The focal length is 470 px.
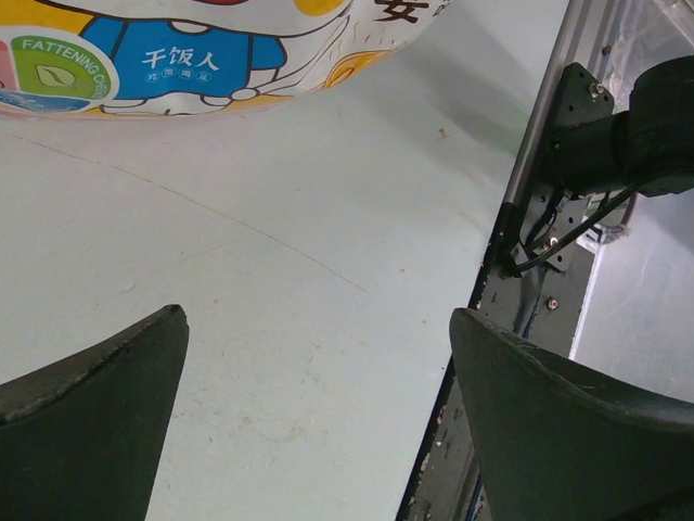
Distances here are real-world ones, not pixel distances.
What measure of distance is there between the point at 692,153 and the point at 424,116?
0.613ft

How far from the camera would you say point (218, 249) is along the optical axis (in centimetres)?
29.9

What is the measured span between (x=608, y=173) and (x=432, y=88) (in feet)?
0.53

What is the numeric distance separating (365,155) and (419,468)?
0.805 ft

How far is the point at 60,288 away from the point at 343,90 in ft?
0.77

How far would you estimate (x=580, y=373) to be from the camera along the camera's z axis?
95 millimetres

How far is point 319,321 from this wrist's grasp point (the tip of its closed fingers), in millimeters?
184

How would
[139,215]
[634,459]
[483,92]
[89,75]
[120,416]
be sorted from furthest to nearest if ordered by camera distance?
[483,92], [139,215], [89,75], [120,416], [634,459]

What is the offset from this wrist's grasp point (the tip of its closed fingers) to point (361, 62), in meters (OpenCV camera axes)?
(0.018, -0.112, 0.073)

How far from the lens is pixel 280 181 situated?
323 mm

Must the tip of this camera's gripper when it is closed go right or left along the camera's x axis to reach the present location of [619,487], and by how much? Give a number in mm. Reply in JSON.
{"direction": "right", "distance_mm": 49}

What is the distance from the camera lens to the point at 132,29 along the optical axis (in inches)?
5.63

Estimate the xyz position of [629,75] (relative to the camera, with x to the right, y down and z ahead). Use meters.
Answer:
(0.305, -0.201, 0.519)

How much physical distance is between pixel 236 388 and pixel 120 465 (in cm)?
20.5

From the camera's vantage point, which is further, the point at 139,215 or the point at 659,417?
the point at 139,215

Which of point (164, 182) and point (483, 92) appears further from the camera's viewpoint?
point (483, 92)

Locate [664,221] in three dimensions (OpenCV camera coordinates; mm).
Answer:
(353, -43, 536)

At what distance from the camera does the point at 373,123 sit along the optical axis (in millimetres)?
363

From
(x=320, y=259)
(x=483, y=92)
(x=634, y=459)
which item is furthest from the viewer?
(x=483, y=92)

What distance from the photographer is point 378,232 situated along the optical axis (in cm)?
35.9

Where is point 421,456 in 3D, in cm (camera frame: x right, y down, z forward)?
(5.7, 15.3, 36.6)

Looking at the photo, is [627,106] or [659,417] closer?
[659,417]

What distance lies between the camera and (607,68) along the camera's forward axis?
0.50 m

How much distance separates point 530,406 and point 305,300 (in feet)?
0.79

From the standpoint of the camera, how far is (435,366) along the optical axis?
37.7cm

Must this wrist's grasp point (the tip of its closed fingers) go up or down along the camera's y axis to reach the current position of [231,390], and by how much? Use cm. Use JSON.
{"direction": "down", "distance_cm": 6.6}

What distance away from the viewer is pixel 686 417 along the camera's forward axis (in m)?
0.07
